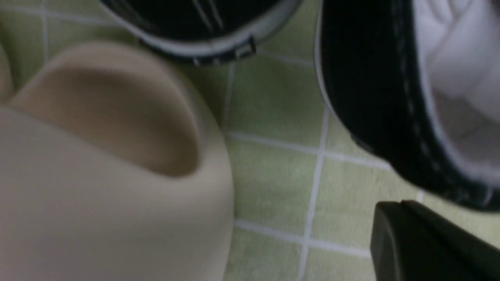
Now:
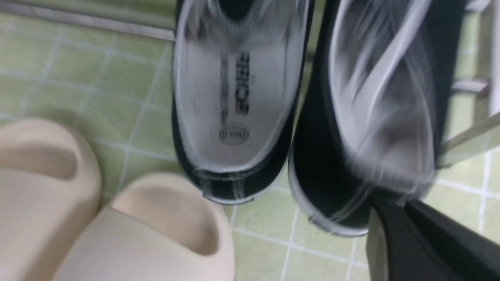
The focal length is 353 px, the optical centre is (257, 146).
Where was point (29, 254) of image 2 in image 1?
out of view
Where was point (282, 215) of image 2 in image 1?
[300, 108]
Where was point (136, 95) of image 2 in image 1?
out of view
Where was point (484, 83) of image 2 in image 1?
out of view
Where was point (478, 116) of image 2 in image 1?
out of view
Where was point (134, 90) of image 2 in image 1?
out of view
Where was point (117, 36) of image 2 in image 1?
out of view
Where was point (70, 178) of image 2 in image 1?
out of view
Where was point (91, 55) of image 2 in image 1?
out of view
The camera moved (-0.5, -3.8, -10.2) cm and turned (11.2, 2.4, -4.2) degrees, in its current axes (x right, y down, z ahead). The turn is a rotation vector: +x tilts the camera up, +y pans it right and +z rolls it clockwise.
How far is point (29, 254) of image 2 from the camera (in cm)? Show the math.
Match in image 1: out of view, so can't triangulate
Depth by eye ≈ 22.0 cm
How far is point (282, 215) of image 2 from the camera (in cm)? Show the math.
Match in image 1: (300, 108)
Lens distortion: small
Without the rotation = (300, 108) rotated by (-11.2, -2.4, 4.2) degrees = (285, 180)
Shift in y = 180 - 215 = -35 px
Pixels from centre = 180 - 146 = 34 px
Depth = (focal length × move down - pixels from centre × move ahead) / shift = (353 × (-3.8) - 34 × (-10.2)) / (-35) = (-1341.4 - (-346.8)) / (-35) = -994.6 / (-35) = 28.4 cm
